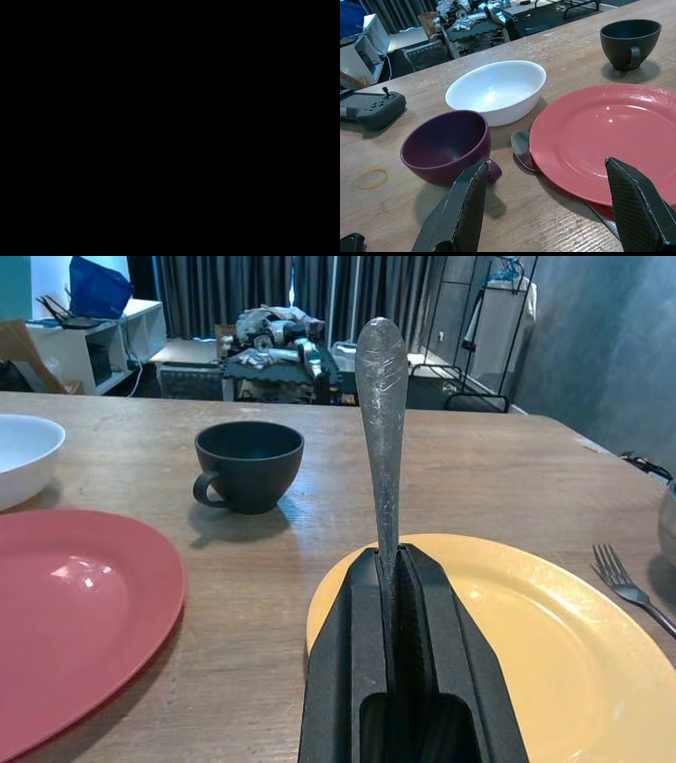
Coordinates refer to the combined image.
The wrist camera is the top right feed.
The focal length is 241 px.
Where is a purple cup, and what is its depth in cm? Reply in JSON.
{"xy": [445, 145], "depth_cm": 29.9}
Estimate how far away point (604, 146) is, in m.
0.286
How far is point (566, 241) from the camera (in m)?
0.213
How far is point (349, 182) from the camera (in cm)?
33.9
